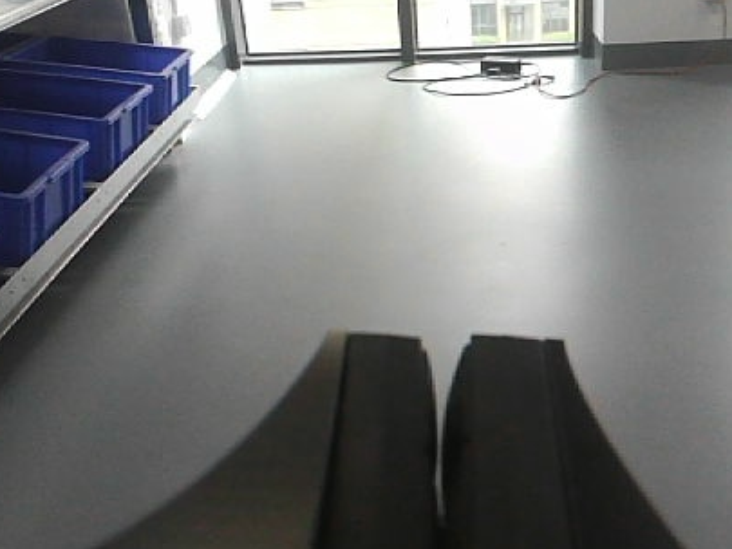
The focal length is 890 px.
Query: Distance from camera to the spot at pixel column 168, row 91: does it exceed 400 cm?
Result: no
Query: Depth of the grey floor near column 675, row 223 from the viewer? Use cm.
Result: The camera is 222.3 cm from the grey floor near column 675, row 223.
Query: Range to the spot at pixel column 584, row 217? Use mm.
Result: Close to 2302 mm.
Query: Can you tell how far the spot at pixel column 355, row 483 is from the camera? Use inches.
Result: Close to 3.7 in.
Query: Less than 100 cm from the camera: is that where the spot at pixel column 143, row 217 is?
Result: no
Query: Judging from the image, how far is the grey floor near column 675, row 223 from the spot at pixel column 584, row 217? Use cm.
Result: ~22.6 cm
